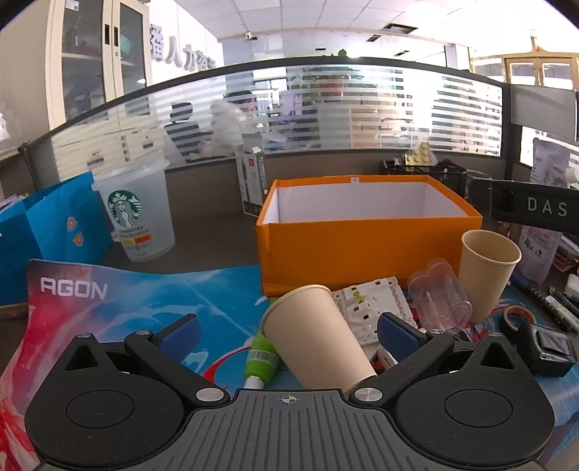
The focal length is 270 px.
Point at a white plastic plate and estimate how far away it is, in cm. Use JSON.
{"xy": [373, 304], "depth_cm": 26.9}
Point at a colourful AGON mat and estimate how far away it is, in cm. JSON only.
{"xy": [119, 301], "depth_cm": 35.4}
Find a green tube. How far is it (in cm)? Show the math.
Location: (262, 359)
Edges: (246, 357), (278, 366)
Span in the image = √((278 − 246)² + (366 − 357)²) = 33 px
Real span ≈ 3.1 cm
Distance from the camera = focal length × real span ÷ span in the image = 270 × 3.1 ÷ 33 = 25.4 cm
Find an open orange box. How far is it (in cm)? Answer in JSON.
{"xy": [362, 239], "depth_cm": 29.6}
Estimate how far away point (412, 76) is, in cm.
47.6
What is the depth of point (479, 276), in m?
0.230
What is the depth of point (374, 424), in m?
0.047
